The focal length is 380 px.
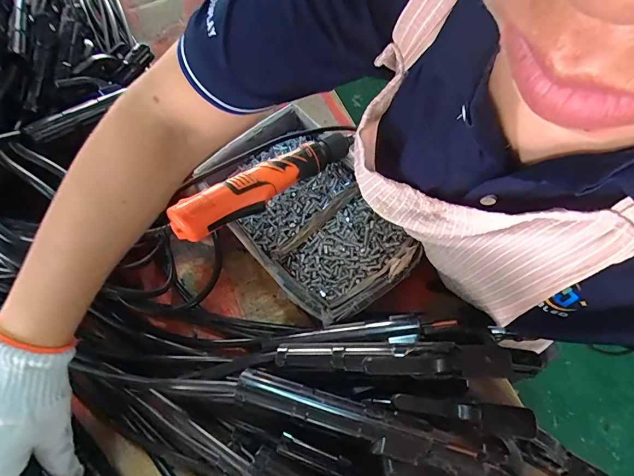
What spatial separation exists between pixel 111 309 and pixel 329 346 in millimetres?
266

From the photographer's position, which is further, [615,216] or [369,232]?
[369,232]

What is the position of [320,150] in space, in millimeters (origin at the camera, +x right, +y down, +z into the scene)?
(4, -105, 457)

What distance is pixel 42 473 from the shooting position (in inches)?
12.10

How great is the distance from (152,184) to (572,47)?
0.935 feet

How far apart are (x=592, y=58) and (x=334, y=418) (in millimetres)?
282

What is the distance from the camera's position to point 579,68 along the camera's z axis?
7.9 centimetres

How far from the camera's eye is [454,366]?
31.0 centimetres

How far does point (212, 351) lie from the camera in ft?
1.355

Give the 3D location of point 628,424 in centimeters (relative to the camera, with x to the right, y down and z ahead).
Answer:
(86.0, 51.5, 104.1)

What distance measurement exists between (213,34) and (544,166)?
0.714 feet

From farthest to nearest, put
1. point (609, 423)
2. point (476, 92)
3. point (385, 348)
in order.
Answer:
point (609, 423) → point (385, 348) → point (476, 92)

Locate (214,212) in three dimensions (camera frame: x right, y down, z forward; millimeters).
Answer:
(-108, -27, 397)

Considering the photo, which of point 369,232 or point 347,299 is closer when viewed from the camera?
point 347,299

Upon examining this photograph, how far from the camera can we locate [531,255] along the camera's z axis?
0.836ft

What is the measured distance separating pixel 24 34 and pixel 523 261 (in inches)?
24.79

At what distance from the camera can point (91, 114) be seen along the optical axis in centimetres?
48.0

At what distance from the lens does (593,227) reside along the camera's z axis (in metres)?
0.215

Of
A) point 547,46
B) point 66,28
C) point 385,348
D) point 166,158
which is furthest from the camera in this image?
point 66,28

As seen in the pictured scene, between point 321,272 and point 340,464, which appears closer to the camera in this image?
point 340,464

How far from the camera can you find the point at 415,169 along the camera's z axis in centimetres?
28.5

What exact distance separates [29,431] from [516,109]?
0.403m

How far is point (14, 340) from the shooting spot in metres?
0.282
